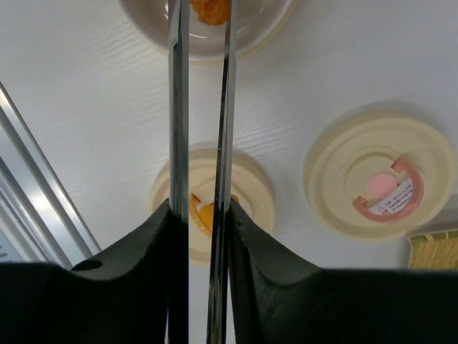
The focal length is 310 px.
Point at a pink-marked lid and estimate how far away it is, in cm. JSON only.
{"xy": [350, 172], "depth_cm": 24.9}
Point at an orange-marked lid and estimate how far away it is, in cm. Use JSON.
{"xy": [251, 195], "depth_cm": 26.8}
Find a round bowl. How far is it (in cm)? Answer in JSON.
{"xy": [271, 9], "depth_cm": 18.8}
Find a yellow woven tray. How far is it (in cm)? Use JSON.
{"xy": [437, 250], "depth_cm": 26.1}
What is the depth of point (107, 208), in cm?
30.5
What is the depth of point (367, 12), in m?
0.217
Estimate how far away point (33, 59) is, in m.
0.252
